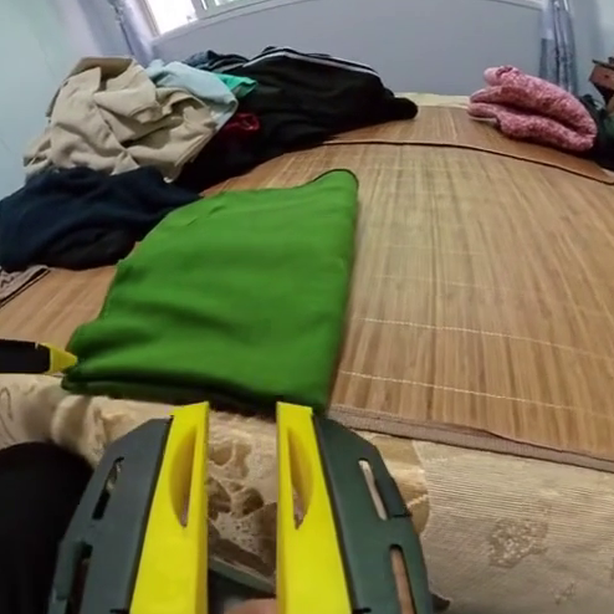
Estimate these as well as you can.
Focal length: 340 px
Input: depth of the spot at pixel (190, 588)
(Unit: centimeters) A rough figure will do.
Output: About 5 cm
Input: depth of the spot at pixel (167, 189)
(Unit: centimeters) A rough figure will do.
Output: About 65 cm
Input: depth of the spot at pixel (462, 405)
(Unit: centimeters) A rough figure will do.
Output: About 24 cm
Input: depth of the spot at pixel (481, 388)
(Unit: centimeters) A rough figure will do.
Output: About 25 cm
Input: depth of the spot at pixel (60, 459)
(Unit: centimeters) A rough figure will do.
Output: About 25 cm
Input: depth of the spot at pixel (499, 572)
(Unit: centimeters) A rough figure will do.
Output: About 16 cm
